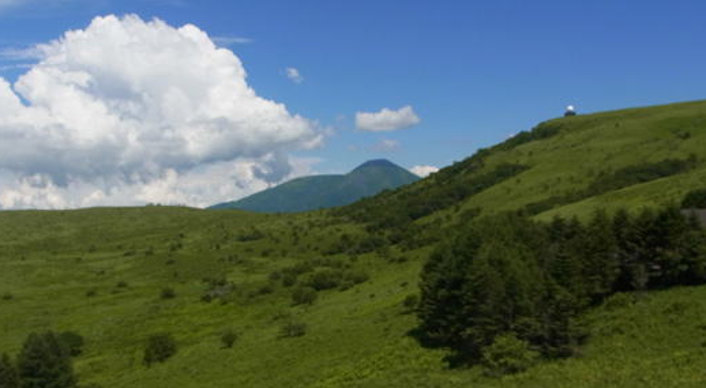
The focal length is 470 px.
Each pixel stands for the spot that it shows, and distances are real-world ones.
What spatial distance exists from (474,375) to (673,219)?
2783cm

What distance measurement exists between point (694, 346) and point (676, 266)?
1467cm

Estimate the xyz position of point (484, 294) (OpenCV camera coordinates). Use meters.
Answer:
(13.47, 10.34, 48.48)

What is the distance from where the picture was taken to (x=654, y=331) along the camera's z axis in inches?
1636

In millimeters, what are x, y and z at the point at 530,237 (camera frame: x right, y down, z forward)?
(23546, 5792, 62550)

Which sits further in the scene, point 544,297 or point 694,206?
point 694,206

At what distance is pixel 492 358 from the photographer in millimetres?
42489

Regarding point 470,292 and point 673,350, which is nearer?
point 673,350

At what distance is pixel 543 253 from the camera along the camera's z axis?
59.1 metres

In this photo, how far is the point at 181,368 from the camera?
71.2m

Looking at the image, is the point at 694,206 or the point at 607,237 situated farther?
the point at 694,206

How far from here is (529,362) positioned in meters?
41.2

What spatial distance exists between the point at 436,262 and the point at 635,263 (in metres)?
26.4

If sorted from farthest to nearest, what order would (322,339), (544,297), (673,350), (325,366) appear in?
(322,339), (325,366), (544,297), (673,350)

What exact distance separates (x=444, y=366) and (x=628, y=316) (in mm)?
18484

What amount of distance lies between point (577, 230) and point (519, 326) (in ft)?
72.5

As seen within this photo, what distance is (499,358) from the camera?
42.1m

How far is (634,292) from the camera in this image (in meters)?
50.6

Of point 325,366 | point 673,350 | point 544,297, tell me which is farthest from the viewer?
point 325,366

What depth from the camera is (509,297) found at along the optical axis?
46.9 m

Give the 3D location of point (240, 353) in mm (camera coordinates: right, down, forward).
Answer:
(-16964, 24113, 72058)

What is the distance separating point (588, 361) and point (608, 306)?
12483mm

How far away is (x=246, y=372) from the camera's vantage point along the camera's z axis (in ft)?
204
